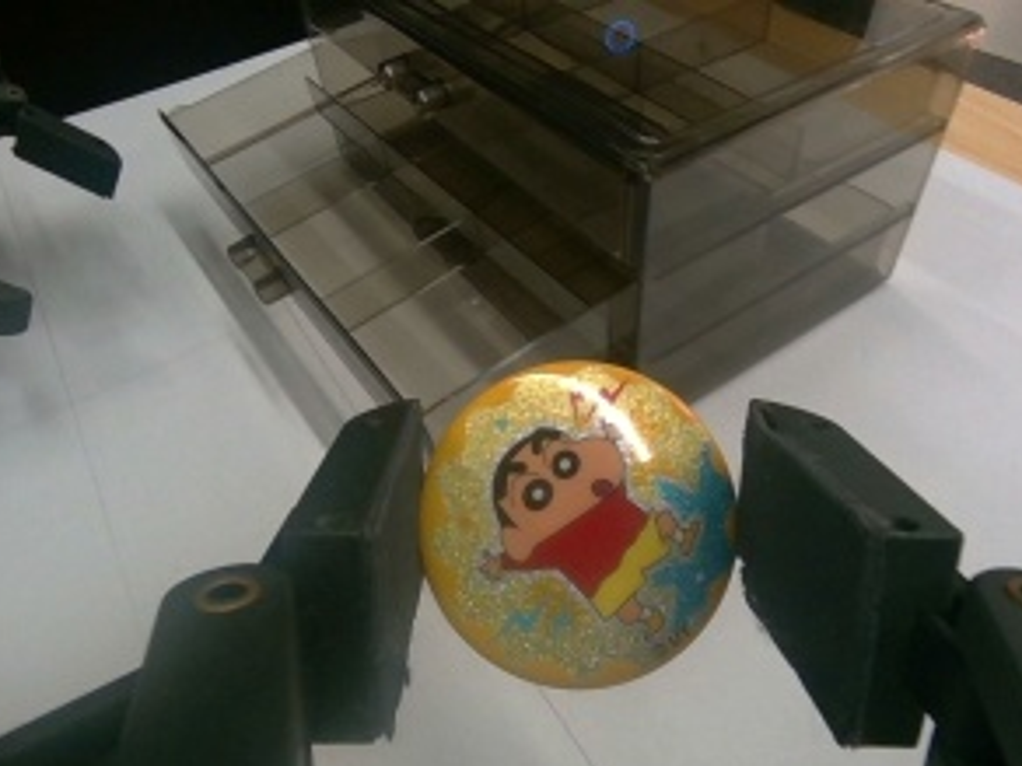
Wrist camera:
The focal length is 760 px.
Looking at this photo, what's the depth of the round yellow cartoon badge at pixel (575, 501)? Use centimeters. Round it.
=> Approximately 8cm.
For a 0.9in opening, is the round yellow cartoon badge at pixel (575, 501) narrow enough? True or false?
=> false
